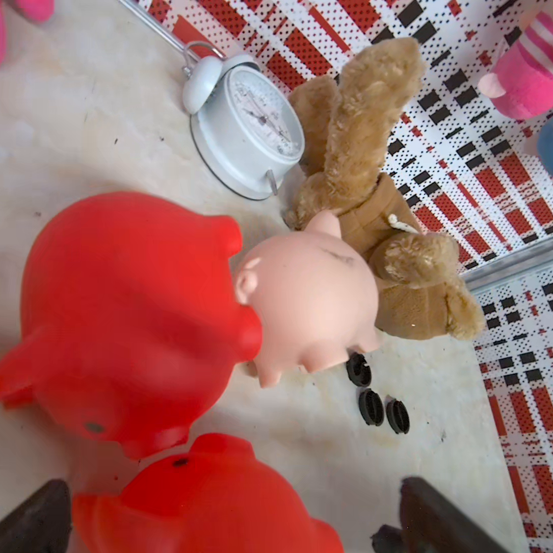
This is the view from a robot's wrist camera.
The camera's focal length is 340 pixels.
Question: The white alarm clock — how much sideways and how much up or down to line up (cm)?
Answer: right by 1.3, then up by 7.8

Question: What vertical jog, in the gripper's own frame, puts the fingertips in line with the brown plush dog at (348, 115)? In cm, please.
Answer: up by 8.9

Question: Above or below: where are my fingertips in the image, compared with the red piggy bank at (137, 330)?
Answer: below

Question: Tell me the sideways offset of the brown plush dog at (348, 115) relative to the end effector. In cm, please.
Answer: right by 10.2

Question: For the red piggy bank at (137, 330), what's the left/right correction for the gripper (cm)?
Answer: left by 3.6

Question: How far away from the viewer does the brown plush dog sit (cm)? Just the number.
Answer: 30.1

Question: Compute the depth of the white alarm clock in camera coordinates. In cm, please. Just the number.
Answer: 31.0

